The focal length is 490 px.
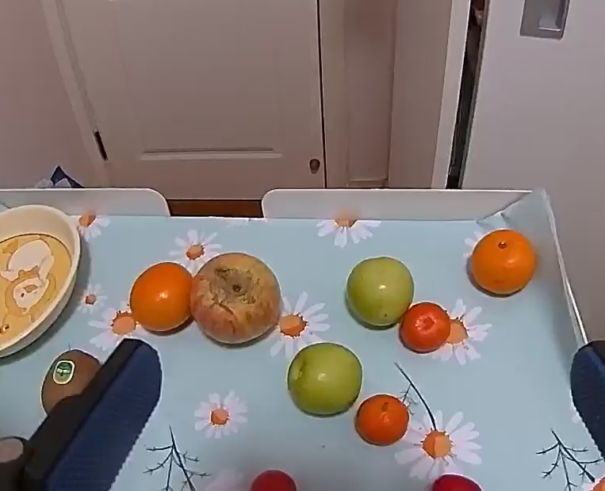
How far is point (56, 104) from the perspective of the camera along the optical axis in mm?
1328

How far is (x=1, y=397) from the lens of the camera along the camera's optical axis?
0.362 meters

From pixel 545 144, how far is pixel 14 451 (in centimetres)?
53.8

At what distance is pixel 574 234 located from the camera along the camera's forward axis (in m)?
0.578

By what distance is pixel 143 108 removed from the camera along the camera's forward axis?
1.410m

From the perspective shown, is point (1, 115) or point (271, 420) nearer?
point (271, 420)

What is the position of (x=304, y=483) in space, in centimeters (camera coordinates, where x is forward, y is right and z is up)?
(30.9, -0.2, -16.5)

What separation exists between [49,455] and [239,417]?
291 millimetres

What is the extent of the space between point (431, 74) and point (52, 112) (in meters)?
1.229

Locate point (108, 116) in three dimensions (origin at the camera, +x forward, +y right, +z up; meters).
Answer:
(1.439, -0.634, 0.398)

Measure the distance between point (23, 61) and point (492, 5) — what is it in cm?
124.8

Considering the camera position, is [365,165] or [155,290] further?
[365,165]

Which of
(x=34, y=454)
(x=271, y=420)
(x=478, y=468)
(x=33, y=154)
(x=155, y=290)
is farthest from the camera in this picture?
(x=33, y=154)

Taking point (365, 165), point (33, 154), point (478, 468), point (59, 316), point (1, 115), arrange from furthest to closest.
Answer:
point (365, 165) → point (33, 154) → point (1, 115) → point (59, 316) → point (478, 468)

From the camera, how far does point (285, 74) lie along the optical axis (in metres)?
1.290

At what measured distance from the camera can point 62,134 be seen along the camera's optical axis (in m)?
1.381

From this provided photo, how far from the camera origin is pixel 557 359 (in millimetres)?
347

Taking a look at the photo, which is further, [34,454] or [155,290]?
[155,290]

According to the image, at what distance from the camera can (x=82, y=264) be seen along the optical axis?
468 mm

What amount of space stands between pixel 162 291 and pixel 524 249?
30.2 centimetres

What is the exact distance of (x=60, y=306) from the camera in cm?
40.1

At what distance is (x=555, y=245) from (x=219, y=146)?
1261mm

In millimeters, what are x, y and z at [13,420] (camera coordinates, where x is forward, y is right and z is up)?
(346, -251, -153)
